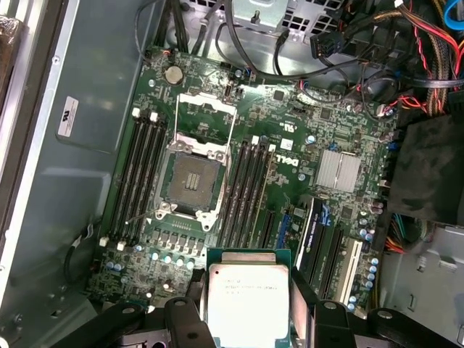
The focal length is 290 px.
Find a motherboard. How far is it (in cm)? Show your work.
Pixel: (233, 161)
Edges: (115, 171), (378, 234)
Apparent span = √((378 - 115)² + (234 - 171)²) = 270 px
Actual span ≈ 30.9 cm
Distance from the camera = focal length × actual span / apparent span = 290 × 30.9 / 270 = 33.2 cm
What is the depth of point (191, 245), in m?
0.324
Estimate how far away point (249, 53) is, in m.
0.348
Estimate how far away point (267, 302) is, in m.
0.145
